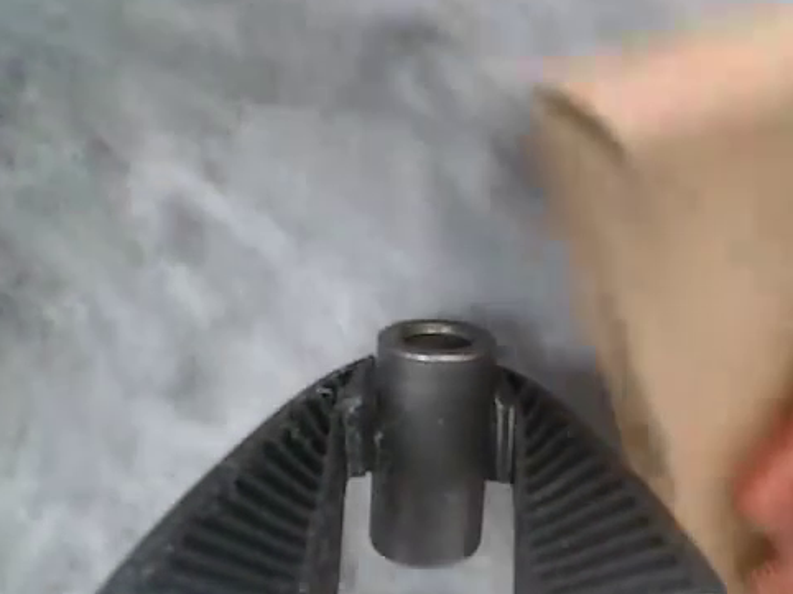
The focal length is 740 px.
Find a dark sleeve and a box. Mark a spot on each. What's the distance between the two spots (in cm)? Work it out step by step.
Dark sleeve: pixel (428, 450), depth ≈ 11.6 cm
Box: pixel (726, 269), depth ≈ 14.3 cm
Offset in the image plane ≈ 6.2 cm
Depth offset = 14.3 - 11.6 = 2.7 cm
Total distance = sqrt(offset in the image plane^2 + depth offset^2) = sqrt(6.2^2 + 2.7^2) = 6.8 cm
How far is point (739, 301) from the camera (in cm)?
14.6
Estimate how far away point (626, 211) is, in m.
0.135
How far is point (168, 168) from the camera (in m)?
0.120
